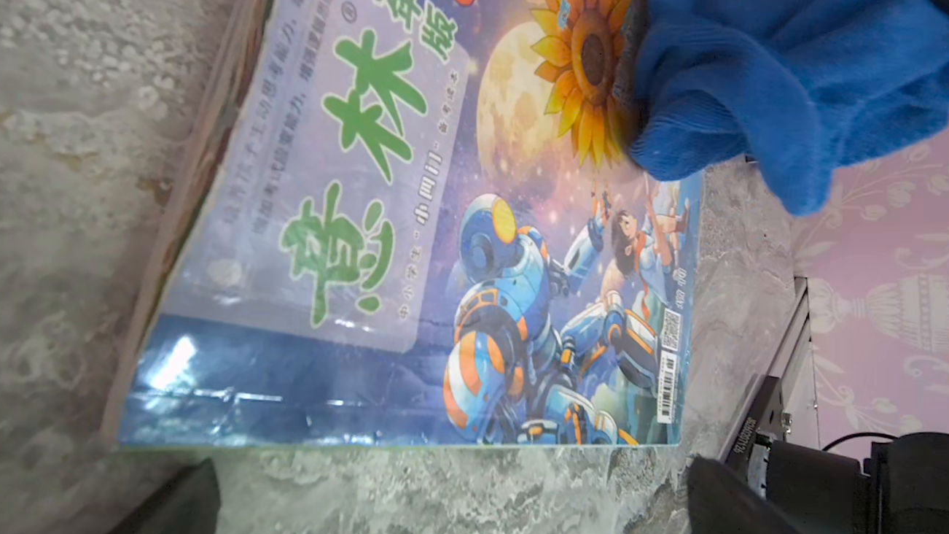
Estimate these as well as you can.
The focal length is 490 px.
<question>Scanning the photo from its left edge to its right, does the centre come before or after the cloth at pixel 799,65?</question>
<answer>Before</answer>
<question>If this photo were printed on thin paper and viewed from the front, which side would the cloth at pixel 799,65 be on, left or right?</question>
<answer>Right</answer>
